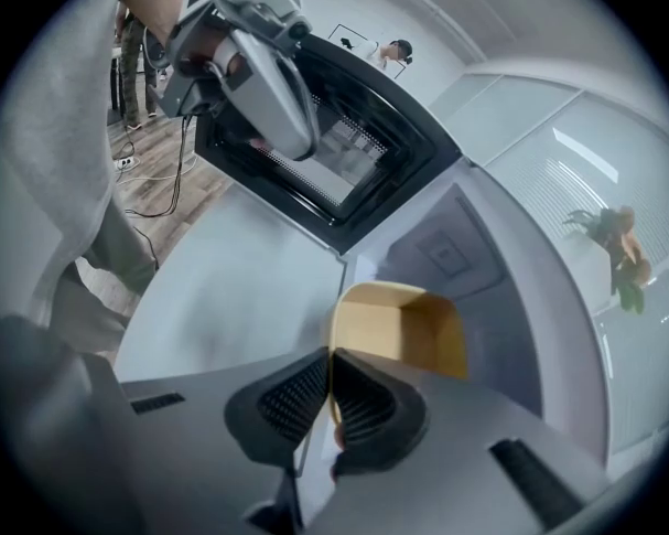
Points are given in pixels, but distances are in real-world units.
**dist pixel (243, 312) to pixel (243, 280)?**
4.2 cm

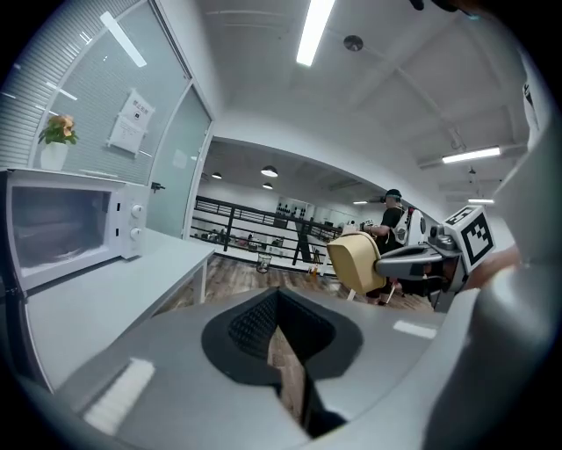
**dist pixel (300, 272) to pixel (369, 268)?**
239.7 cm

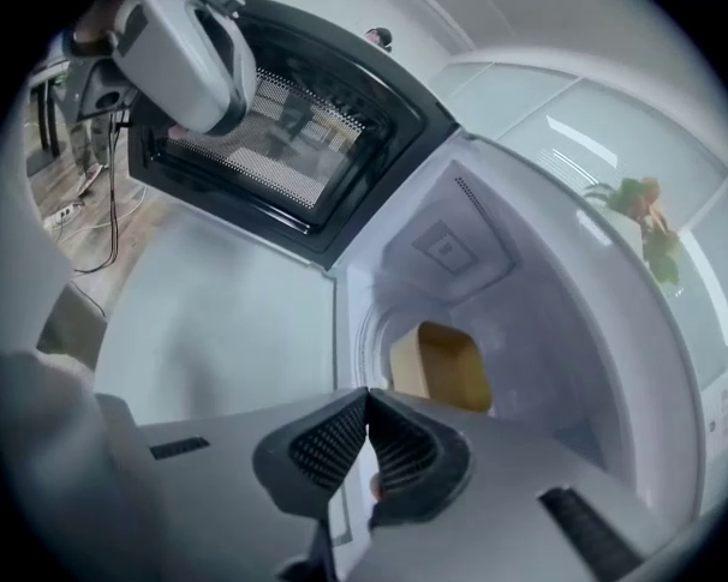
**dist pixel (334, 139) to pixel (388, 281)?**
19.9 cm

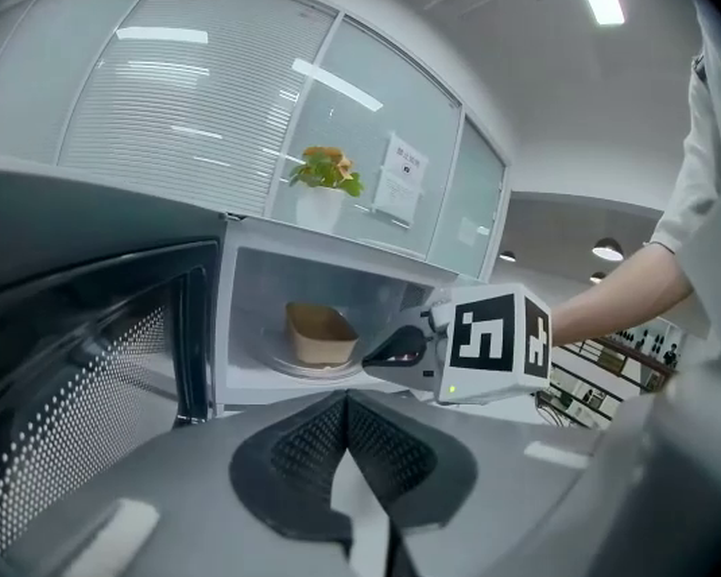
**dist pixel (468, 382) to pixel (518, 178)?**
270.8 cm

